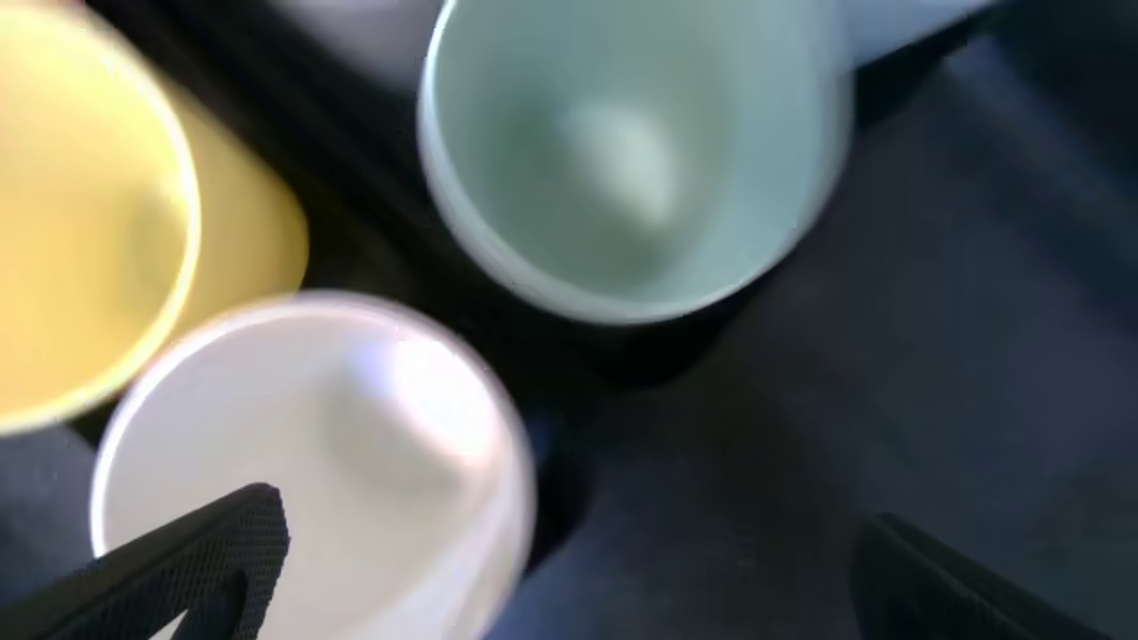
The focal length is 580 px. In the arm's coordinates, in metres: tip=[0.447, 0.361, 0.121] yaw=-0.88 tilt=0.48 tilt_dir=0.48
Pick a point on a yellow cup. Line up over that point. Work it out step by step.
Yellow cup: at (89, 249)
Spot straight below the gripper: (538, 422)
Error right in the image ≈ -0.126 m
Error up in the image ≈ 0.051 m
Image right, in the arm's axes = (cos(yaw), sin(yaw)) = (cos(-0.88), sin(-0.88)) = (0.637, -0.771)
Image up, in the arm's axes = (-sin(yaw), cos(yaw)) = (0.771, 0.637)
Move = error right × image right + error up × image up = -0.126 × (0.637, -0.771) + 0.051 × (0.771, 0.637) = (-0.041, 0.130) m
Goal = tip + move = (0.447, 0.361) + (-0.041, 0.130) = (0.406, 0.491) m
Length of the move = √((-0.041)² + 0.130²) = 0.136 m
Already lined up (within 0.02 m)? 0.136 ≥ 0.02, so no
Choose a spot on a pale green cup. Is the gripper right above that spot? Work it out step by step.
Pale green cup: at (621, 160)
Spot straight below the gripper: (538, 422)
Error right in the image ≈ 0.025 m
Error up in the image ≈ 0.086 m
Image right, in the arm's axes = (cos(yaw), sin(yaw)) = (cos(-0.88), sin(-0.88)) = (0.637, -0.771)
Image up, in the arm's axes = (-sin(yaw), cos(yaw)) = (0.771, 0.637)
Move = error right × image right + error up × image up = 0.025 × (0.637, -0.771) + 0.086 × (0.771, 0.637) = (0.082, 0.036) m
Goal = tip + move = (0.447, 0.361) + (0.082, 0.036) = (0.529, 0.397) m
Length of the move = √(0.082² + 0.036²) = 0.090 m
Lined up (within 0.02 m)? 0.090 ≥ 0.02, so no
